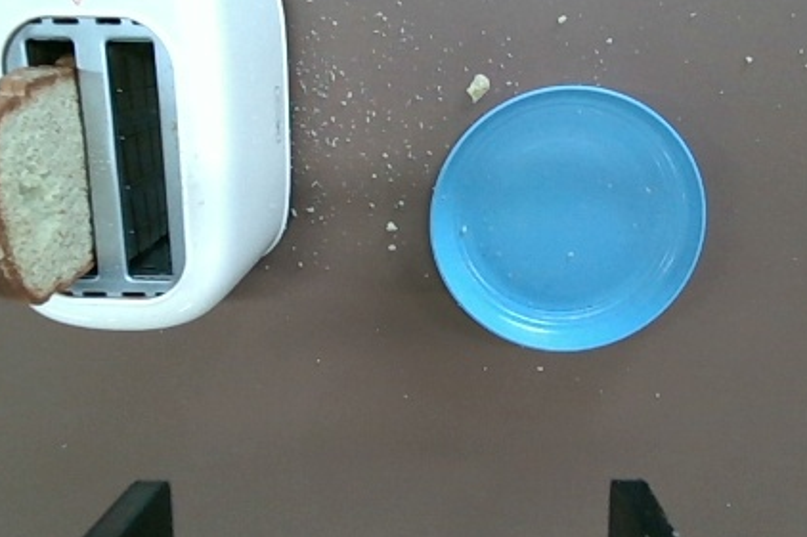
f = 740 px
Q1. Do we move right or left to line up with the blue plate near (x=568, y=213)? Answer in a sentence.
A1. It's right for the blue plate.

Q2. gap between jaw tips and the toaster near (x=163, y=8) (cm)? Roughly is fine. Tell me briefly.
A2. About 29 cm straight-line.

Q3. Along the line the hand is pointing, how far ahead of the fingertips does the blue plate lie (cm)? Roughly is fine. Tell me briefly.
A3. 39 cm.

